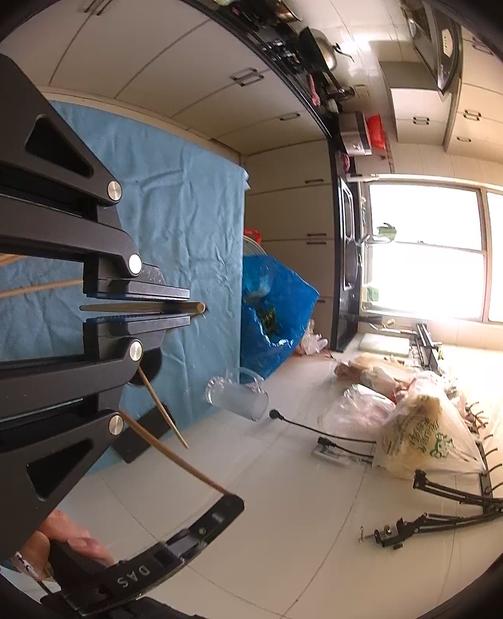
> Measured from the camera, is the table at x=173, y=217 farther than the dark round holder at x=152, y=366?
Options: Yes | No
Yes
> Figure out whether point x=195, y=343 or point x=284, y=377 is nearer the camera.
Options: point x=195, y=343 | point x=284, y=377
point x=195, y=343
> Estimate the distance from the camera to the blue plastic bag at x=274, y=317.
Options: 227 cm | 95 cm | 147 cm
95 cm
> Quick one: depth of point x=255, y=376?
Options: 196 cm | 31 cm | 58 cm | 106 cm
58 cm
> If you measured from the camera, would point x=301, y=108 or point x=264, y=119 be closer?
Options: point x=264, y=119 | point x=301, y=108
point x=301, y=108
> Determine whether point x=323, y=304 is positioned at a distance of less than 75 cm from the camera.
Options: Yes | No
No
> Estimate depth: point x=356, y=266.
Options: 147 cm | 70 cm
147 cm
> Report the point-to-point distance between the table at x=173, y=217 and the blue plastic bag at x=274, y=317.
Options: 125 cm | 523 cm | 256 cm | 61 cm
61 cm
